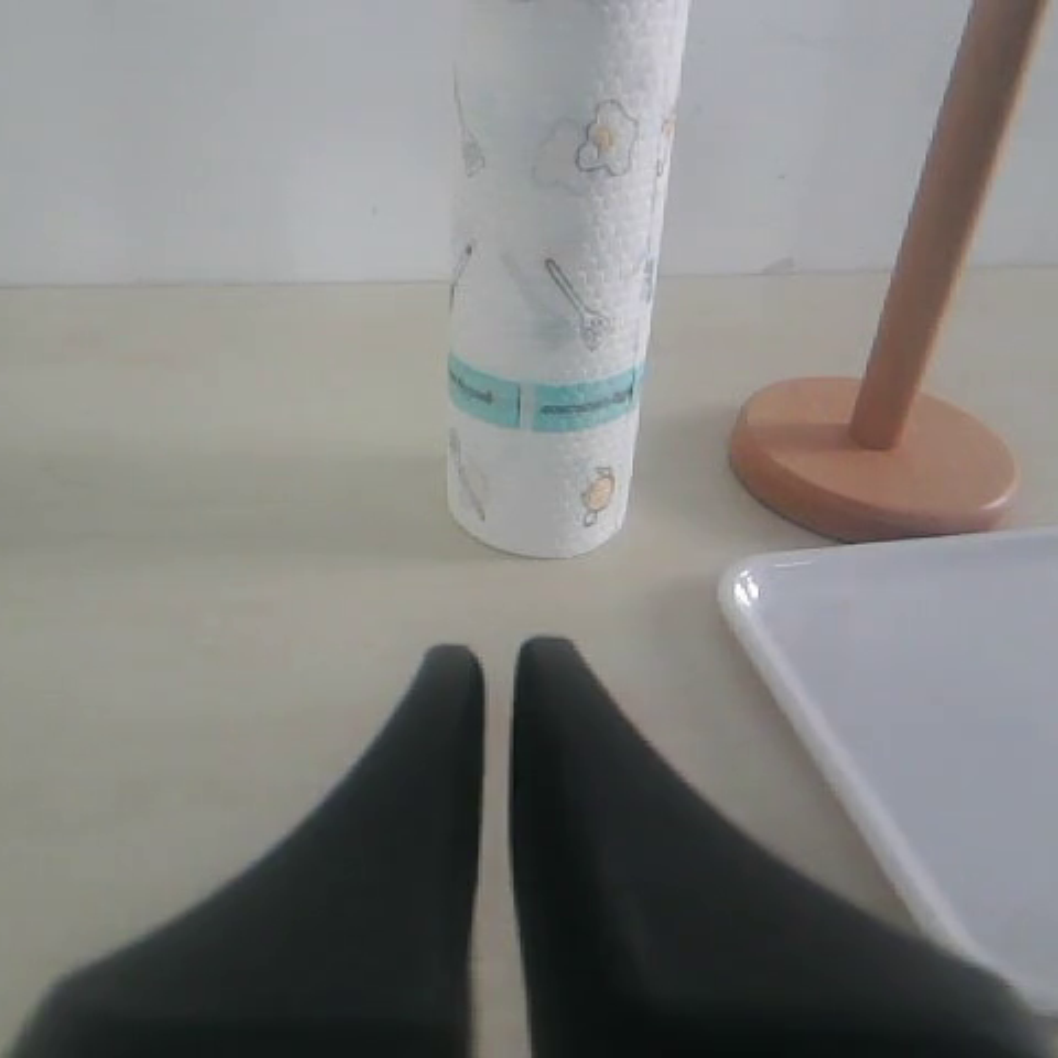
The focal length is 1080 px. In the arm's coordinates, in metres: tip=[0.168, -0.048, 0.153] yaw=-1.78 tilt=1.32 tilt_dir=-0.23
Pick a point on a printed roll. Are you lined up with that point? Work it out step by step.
Printed roll: at (558, 287)
Spot straight below the gripper: below the image
Gap right in the image ~ 0.026 m
Gap up in the image ~ 0.274 m
Image right, in the arm's axes = (cos(yaw), sin(yaw)) = (cos(-1.78), sin(-1.78)) = (-0.208, -0.978)
Image up, in the arm's axes = (-sin(yaw), cos(yaw)) = (0.978, -0.208)
Move = gap right * image right + gap up * image up = 0.026 * (-0.208, -0.978) + 0.274 * (0.978, -0.208) = (0.263, -0.082) m
Goal = tip + move = (0.168, -0.048) + (0.263, -0.082) = (0.431, -0.130) m
Distance to move = sqrt(0.263**2 + (-0.082)**2) = 0.275 m
Lined up (within 0.02 m)? 0.275 >= 0.02, so no
